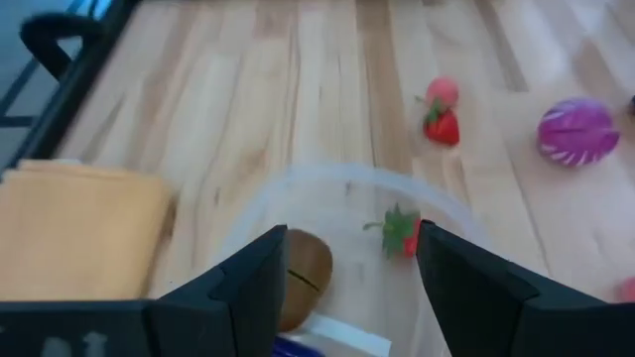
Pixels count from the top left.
1. Would an arrow drawn from the gripper pointing toward the small red strawberry at [399, 231] aim to the right or left?
A: left B: right
B
2. A sideways reach starts at the brown fruit at [302, 275] and ends at the small red strawberry at [399, 231]. Which image direction is that, left or right?
A: left B: right
B
